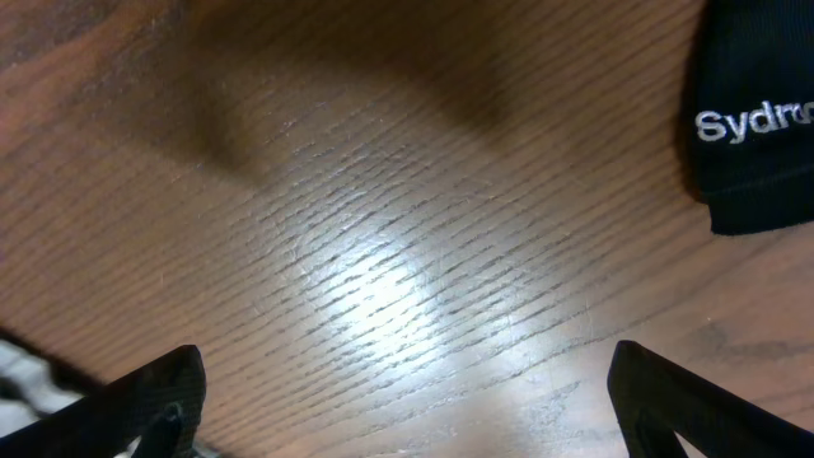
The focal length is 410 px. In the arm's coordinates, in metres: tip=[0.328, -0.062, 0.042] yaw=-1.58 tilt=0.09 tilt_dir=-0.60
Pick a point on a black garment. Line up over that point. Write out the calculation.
Black garment: pixel (753, 74)
Spot straight below the gripper: (395, 272)
Offset right in the picture ≈ 0.104 m
Offset up in the picture ≈ 0.067 m
Picture right, in the arm's axes = (cos(yaw), sin(yaw)) = (cos(-1.58), sin(-1.58)) = (-0.009, -1.000)
Picture up, in the arm's axes = (-sin(yaw), cos(yaw)) = (1.000, -0.009)
Move = offset right * picture right + offset up * picture up = 0.104 * (-0.009, -1.000) + 0.067 * (1.000, -0.009) = (0.066, -0.105) m
Target = tip + move = (0.328, -0.062) + (0.066, -0.105) = (0.394, -0.167) m
Distance to move = sqrt(0.066^2 + (-0.105)^2) = 0.124 m
Lined up before the move (within 0.02 m)? 0.124 >= 0.02, so no
